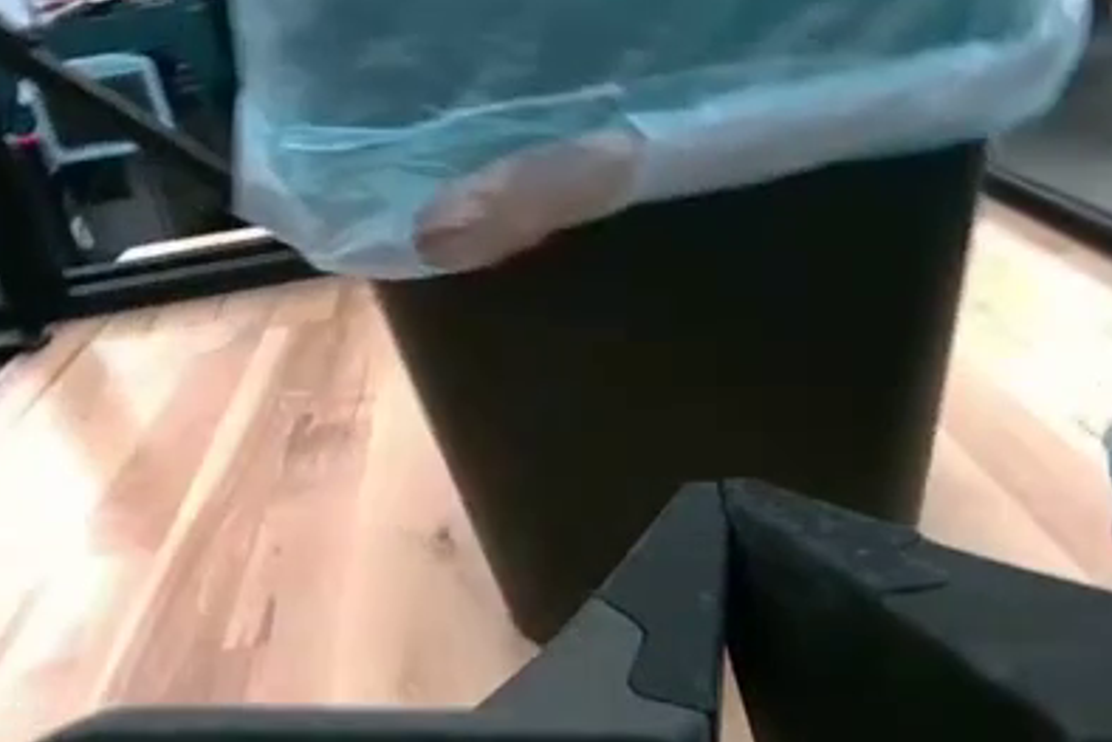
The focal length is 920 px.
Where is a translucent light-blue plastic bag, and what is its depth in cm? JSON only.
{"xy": [574, 29], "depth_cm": 19.7}
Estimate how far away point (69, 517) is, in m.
0.439
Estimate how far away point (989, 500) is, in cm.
36.6
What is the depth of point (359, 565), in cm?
37.7
